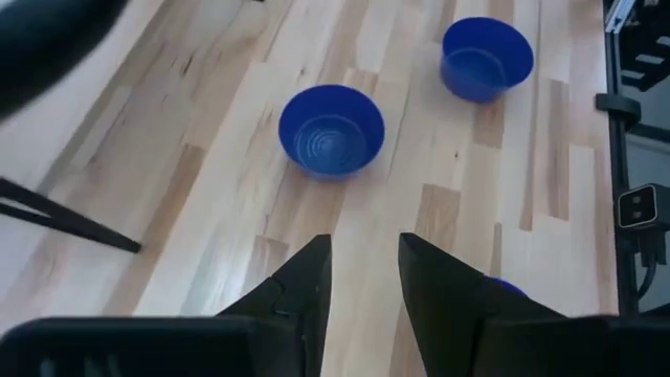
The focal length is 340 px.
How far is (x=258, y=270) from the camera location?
0.371 meters

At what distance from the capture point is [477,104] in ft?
1.553

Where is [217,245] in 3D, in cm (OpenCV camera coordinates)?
(-13.4, 6.0, 37.9)

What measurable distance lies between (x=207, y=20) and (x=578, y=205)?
57.6 centimetres

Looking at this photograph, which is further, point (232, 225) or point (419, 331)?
point (232, 225)

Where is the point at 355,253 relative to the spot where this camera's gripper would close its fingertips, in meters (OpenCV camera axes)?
(0.010, 0.051, 0.274)

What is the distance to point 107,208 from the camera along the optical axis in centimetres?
38.9

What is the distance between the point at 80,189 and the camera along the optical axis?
0.397 m

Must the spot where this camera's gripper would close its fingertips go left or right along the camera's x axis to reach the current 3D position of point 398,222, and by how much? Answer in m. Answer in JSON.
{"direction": "right", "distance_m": 0.062}

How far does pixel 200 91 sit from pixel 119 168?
0.142 metres

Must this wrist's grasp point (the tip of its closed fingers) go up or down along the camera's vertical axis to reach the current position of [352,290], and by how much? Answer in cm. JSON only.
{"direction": "down", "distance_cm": 8.8}

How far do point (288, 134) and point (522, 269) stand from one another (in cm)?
31.5

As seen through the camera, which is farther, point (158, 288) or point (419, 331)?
point (158, 288)

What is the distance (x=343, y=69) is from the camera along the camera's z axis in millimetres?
484

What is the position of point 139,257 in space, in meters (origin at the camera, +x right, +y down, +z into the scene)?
(-0.217, 0.072, 0.370)

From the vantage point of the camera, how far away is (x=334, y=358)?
341 mm

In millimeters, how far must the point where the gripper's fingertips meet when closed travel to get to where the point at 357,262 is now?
277

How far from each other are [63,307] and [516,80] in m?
0.602

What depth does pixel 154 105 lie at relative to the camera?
1.463 ft

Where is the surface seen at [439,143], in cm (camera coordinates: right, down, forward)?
(13.4, -6.3, 44.5)

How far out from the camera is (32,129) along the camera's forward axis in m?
0.424

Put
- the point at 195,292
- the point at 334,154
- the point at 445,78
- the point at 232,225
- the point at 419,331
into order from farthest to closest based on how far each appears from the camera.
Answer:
the point at 445,78 → the point at 334,154 → the point at 232,225 → the point at 195,292 → the point at 419,331

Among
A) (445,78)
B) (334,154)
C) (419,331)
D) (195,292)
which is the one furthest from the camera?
(445,78)

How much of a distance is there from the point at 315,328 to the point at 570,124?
52.8cm

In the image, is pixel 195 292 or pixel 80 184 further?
pixel 80 184

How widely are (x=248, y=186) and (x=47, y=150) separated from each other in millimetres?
255

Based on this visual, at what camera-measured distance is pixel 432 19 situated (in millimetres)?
532
